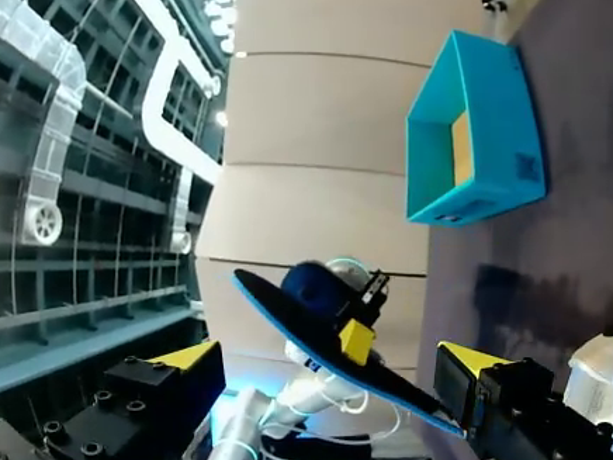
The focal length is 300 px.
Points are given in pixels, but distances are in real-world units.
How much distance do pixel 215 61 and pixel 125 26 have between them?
2303 mm

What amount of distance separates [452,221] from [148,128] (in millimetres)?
4983

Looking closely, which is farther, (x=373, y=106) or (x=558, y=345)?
(x=373, y=106)

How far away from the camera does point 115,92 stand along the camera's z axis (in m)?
3.961

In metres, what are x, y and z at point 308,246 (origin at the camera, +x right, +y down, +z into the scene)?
(0.012, 0.098, 1.721)

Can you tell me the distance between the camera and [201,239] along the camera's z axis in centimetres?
174.9

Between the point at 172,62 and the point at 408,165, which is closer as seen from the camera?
the point at 408,165

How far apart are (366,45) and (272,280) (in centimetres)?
164.2

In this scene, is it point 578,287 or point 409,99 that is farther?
point 409,99

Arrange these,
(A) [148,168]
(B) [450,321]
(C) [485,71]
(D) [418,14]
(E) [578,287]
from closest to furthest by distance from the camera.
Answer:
(E) [578,287] → (C) [485,71] → (B) [450,321] → (D) [418,14] → (A) [148,168]

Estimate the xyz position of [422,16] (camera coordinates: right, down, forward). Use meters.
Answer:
(0.765, -1.502, 1.548)

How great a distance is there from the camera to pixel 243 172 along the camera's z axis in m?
1.987

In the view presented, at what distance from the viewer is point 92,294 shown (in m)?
4.110

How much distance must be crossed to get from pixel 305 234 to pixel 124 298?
5.002 metres

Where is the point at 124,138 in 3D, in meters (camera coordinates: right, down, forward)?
(-3.307, -1.652, 4.438)

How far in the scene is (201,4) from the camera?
4270 millimetres

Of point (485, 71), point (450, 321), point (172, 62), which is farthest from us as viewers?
point (172, 62)

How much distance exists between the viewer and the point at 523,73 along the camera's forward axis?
37.1cm

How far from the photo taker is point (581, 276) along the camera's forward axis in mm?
253

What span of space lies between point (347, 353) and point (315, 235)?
1.539 metres

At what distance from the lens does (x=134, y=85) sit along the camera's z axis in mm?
4320

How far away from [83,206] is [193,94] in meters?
3.433

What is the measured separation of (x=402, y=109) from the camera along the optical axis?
180.0 cm
